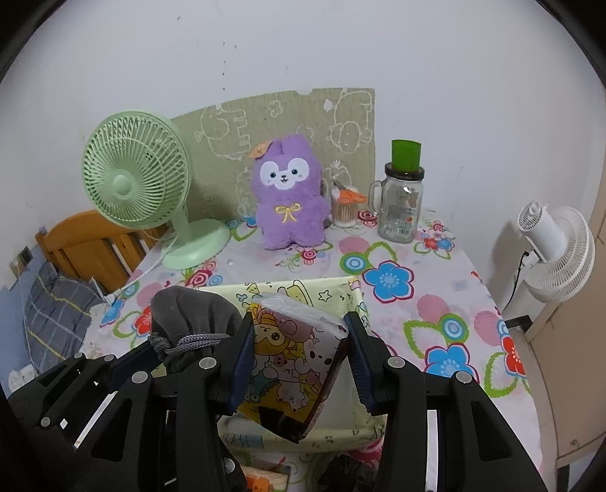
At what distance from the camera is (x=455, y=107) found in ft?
1.135

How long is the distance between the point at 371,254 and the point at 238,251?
25.5 cm

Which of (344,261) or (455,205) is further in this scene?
(455,205)

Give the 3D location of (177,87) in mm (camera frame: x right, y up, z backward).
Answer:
(-270, 375, -353)

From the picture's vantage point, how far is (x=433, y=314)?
0.283 metres

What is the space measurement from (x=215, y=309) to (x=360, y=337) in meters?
0.083

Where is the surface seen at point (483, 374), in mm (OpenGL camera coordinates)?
(225, -143, -196)

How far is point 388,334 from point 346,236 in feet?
0.739

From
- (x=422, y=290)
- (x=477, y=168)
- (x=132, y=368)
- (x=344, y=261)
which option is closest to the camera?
(x=132, y=368)

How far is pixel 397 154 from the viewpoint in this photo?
33.2cm

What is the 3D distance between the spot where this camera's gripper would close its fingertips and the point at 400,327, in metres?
0.204

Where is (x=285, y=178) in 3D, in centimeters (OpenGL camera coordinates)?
(-2.7, 14.3, -39.7)

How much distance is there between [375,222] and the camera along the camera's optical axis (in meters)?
0.478

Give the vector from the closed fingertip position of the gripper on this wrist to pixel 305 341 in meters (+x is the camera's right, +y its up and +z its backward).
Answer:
(0.001, 0.001, 0.032)

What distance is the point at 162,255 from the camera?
1.503ft

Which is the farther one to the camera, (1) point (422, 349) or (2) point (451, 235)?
(2) point (451, 235)

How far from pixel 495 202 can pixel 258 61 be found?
0.679 m

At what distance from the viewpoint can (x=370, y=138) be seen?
1.392 feet

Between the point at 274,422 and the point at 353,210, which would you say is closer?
the point at 274,422

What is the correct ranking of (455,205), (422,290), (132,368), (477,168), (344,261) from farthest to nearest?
(455,205)
(477,168)
(344,261)
(422,290)
(132,368)

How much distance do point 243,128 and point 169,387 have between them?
488mm

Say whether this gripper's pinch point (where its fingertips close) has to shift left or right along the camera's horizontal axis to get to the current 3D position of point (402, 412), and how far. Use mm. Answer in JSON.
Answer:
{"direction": "right", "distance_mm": 28}

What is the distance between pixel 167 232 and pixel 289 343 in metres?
0.595

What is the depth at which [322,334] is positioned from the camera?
94 millimetres

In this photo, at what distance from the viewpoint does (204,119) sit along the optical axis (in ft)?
1.338

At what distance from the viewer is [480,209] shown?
19.26 inches

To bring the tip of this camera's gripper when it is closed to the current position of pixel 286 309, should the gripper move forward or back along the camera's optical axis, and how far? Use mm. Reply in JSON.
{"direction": "back", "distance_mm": 23}
